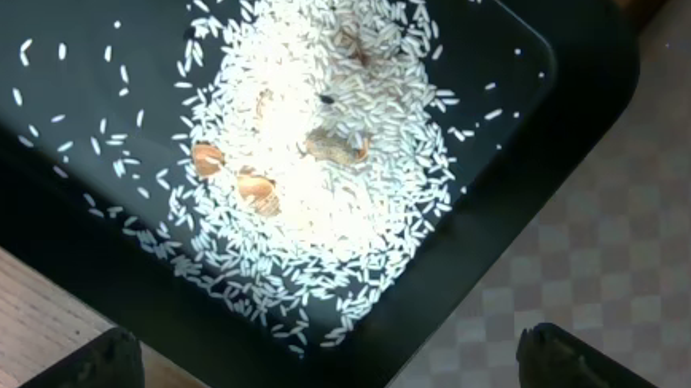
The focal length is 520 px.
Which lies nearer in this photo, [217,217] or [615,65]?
[615,65]

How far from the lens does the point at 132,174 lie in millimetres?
207

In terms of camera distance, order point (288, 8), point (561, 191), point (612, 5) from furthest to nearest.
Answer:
point (561, 191)
point (288, 8)
point (612, 5)

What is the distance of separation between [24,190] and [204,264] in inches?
3.04

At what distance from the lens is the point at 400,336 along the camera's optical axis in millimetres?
201

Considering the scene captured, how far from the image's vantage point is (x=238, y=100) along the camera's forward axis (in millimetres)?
198

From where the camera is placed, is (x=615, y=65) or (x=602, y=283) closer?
(x=615, y=65)

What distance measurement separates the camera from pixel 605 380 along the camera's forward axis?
73 millimetres

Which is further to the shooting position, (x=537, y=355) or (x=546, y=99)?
(x=546, y=99)

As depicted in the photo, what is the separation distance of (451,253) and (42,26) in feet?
0.599

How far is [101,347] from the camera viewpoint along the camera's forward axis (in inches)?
3.24

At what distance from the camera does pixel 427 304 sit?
0.198 meters

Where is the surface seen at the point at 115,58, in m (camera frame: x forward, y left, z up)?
(0.197, 0.090, 0.053)

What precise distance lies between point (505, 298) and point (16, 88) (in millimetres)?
218

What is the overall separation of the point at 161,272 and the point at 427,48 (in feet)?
0.463

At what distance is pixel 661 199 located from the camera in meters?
0.215

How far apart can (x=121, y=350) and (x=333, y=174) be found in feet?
0.404

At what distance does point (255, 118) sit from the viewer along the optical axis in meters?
0.198

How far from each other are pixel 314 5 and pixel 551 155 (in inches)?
4.05

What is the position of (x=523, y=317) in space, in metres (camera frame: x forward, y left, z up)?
(0.226, -0.076, -0.053)

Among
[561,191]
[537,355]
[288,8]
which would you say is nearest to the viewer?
[537,355]

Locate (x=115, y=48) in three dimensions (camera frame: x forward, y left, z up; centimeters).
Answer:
(19.6, 9.0, 5.7)

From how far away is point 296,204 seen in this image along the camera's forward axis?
0.207m
